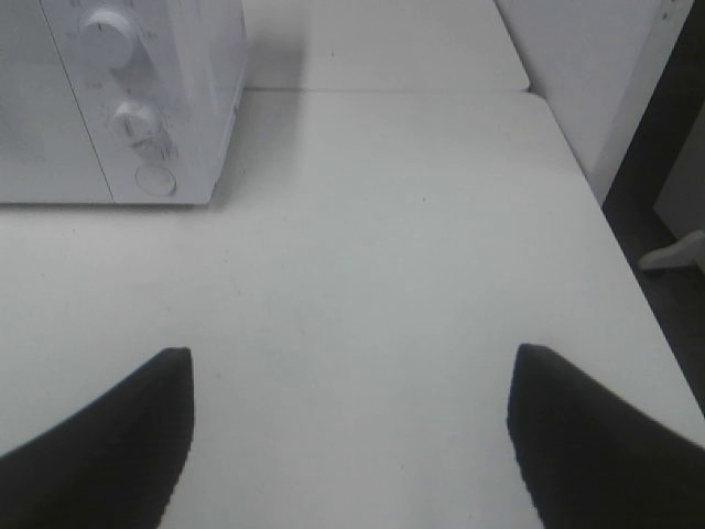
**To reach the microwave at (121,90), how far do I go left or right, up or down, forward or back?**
left: 181 mm; up: 27 mm; forward: 371 mm

